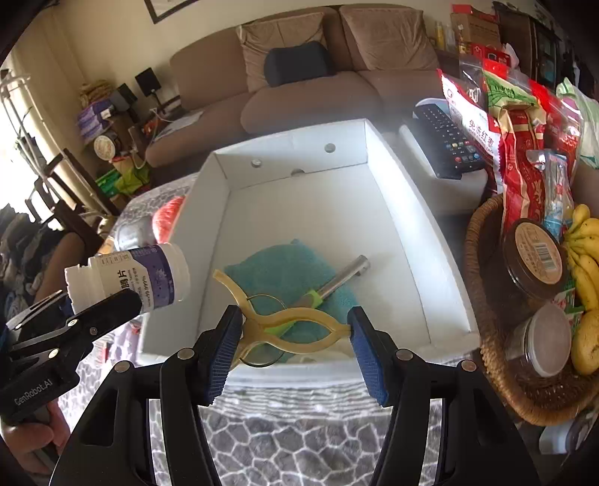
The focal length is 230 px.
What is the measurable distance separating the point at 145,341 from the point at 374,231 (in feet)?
1.084

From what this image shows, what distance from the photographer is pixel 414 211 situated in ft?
0.766

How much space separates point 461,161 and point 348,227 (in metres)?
0.195

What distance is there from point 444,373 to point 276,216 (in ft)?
1.173

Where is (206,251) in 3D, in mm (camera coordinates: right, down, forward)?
(-140, 4, 351)

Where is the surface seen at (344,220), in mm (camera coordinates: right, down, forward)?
(79, -45, 355)

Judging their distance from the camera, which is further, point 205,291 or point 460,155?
point 205,291

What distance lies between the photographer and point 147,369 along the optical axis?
0.217 ft

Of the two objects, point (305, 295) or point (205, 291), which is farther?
point (205, 291)

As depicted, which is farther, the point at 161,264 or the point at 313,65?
the point at 313,65

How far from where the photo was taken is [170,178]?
3.650 feet

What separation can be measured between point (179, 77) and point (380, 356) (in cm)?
179.7

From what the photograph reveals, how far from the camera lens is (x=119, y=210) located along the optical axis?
1238 mm

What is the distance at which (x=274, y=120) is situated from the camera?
88.8 centimetres

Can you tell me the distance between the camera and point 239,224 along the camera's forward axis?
0.405 metres

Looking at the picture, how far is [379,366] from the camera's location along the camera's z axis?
7.0 centimetres

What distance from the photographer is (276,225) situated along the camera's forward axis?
1.253 feet

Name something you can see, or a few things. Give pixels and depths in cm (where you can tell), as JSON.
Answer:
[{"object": "teal cloth", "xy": [288, 269], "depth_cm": 29.9}, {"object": "white box", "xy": [419, 209], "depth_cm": 21.8}, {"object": "yellow clip", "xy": [288, 325]}]
